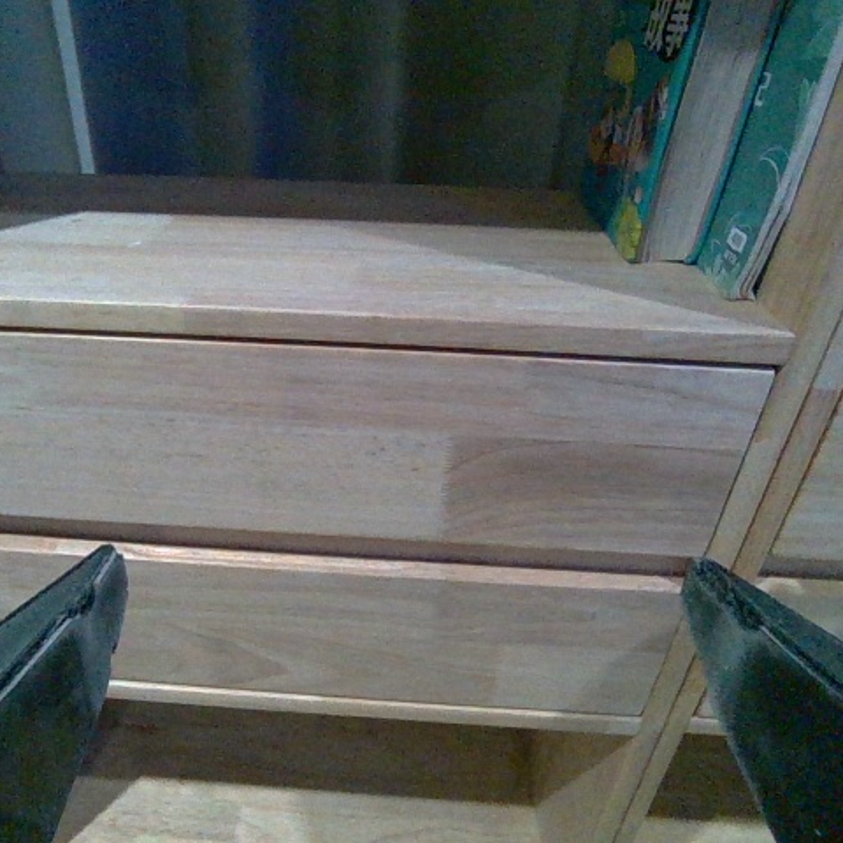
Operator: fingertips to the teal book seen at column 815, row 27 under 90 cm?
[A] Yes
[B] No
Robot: A
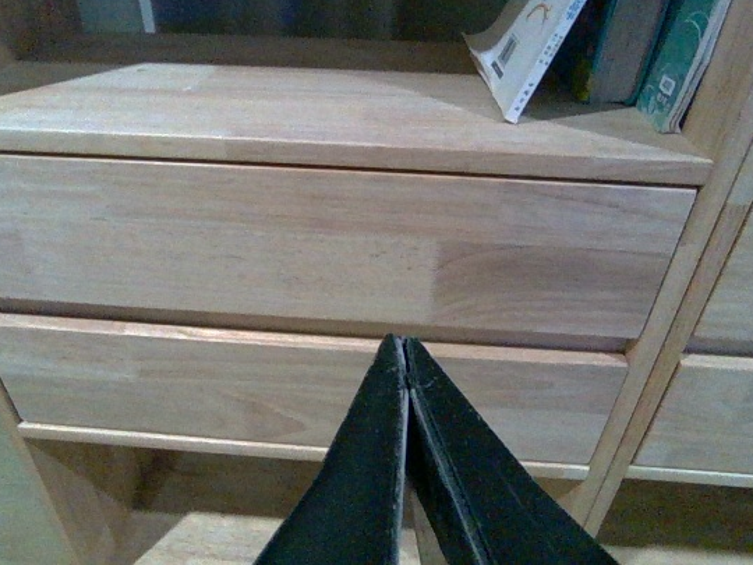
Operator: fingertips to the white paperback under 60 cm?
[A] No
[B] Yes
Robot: B
